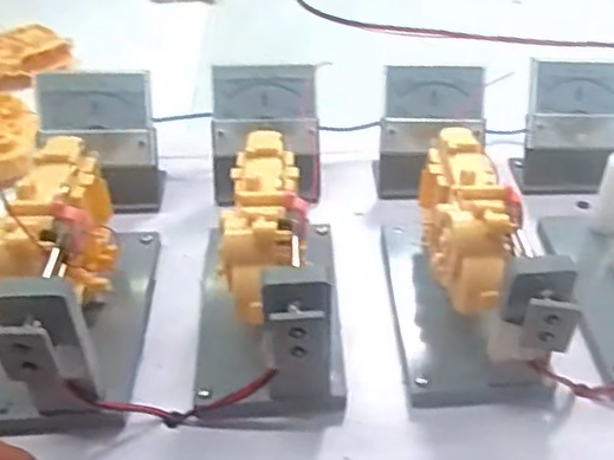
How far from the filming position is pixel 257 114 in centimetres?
41.8

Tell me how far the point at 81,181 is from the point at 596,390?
0.864ft

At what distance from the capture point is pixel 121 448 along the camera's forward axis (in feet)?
1.035

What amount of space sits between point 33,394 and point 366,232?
0.630ft

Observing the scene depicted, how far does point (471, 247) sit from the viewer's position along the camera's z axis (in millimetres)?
302

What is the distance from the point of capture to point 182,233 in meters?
0.423

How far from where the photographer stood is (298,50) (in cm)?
74.8

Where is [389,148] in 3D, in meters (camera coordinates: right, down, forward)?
(0.051, -0.050, 0.422)

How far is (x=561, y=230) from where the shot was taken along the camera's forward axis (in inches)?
15.88

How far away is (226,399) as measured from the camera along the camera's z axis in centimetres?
32.0

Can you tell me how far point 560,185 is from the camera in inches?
17.10

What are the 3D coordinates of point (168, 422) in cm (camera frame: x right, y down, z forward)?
(-6.0, 8.5, 32.2)

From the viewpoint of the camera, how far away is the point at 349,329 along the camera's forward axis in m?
0.358

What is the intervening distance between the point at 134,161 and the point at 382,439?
21.4 centimetres

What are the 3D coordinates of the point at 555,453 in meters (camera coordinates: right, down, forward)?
(0.110, 0.098, 0.304)

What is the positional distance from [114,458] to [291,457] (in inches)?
2.99
